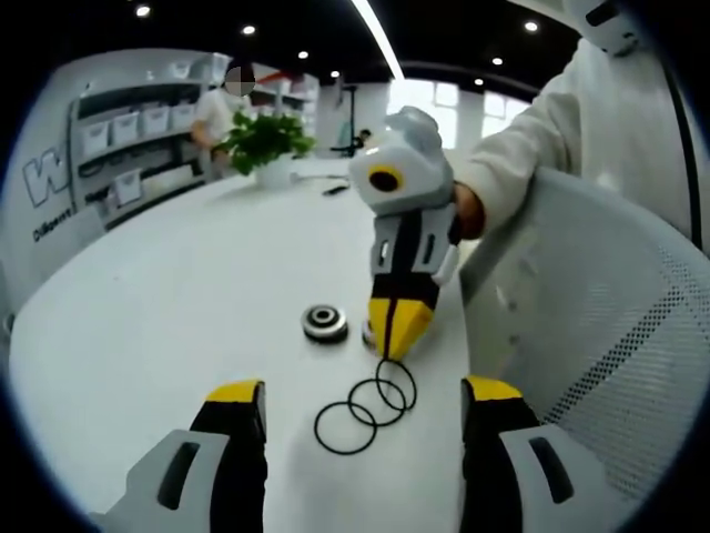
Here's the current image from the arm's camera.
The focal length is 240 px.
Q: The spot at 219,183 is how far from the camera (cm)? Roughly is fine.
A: 102cm
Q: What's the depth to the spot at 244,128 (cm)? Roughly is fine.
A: 66cm
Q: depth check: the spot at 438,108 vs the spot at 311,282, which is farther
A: the spot at 438,108
